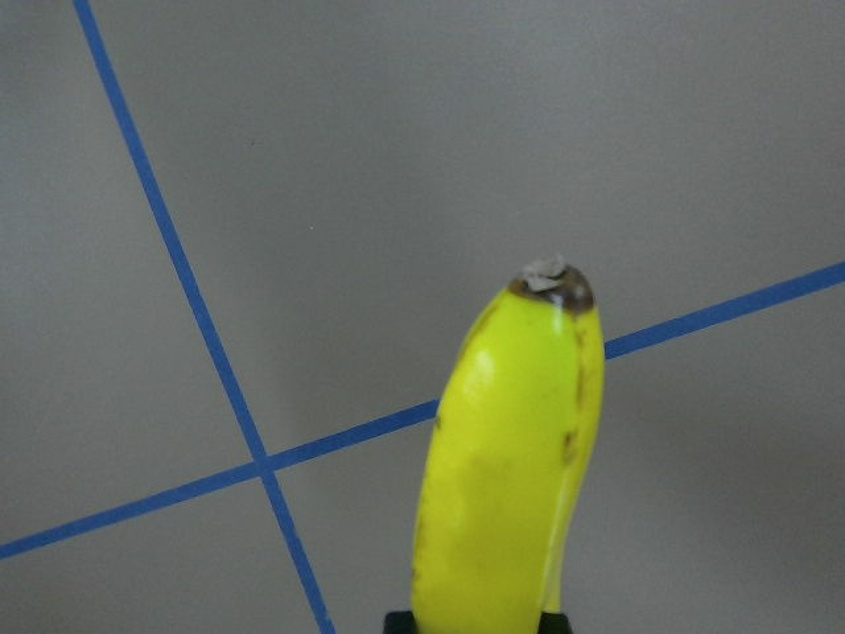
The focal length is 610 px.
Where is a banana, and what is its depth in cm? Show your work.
Position in the image: (520, 403)
Opposite edges: (433, 433), (586, 465)
Size in pixels = √((586 − 433)² + (465 − 433)²) = 156 px
True size ≈ 3.2 cm
Depth = focal length × true size ÷ size in pixels = 610 × 3.2 ÷ 156 = 12.5 cm
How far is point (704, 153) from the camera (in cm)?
31.6
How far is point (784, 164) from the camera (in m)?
0.309
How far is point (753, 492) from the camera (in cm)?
32.9
